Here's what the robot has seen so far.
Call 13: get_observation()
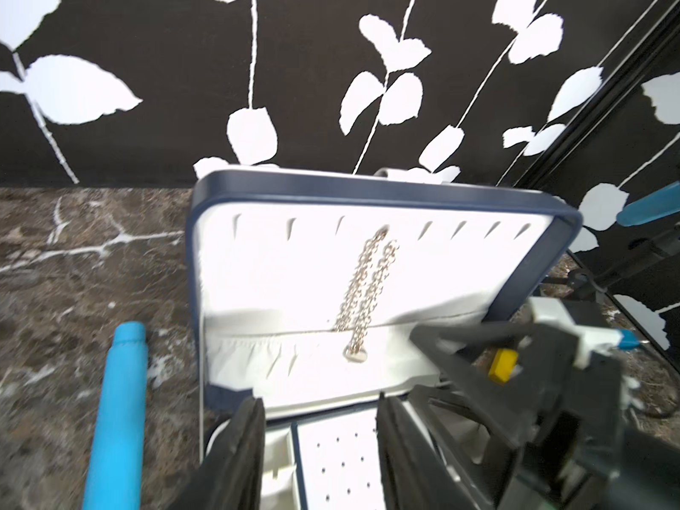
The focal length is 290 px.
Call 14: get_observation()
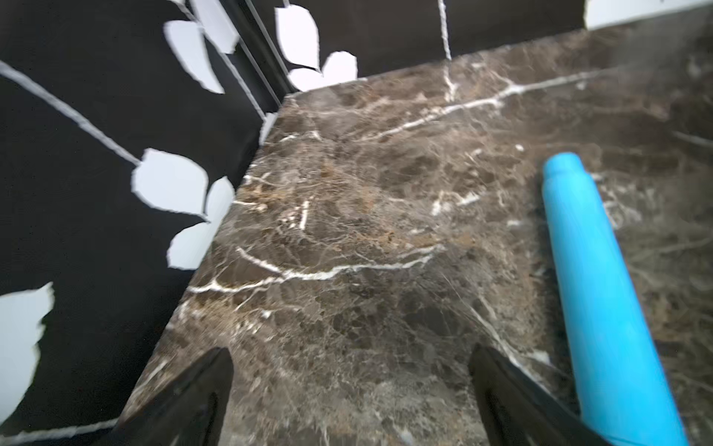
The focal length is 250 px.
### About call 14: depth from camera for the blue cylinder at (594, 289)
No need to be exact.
~5 in.

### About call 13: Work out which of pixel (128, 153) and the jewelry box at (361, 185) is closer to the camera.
The jewelry box at (361, 185).

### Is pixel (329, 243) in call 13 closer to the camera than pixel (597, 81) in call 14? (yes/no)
Yes.

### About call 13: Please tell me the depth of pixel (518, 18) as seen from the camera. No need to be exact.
~16 in.

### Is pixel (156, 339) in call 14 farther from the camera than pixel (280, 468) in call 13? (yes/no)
Yes.

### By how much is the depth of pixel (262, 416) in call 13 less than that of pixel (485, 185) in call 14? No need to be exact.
6 in.

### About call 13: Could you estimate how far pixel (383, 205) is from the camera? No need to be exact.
~6 in.

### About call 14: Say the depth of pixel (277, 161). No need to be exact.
~15 in.

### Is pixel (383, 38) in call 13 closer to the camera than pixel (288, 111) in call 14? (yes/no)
Yes.

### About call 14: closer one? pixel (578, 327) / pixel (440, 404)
Pixel (578, 327).

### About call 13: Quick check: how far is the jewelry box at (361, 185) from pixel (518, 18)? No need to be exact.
~18 in.

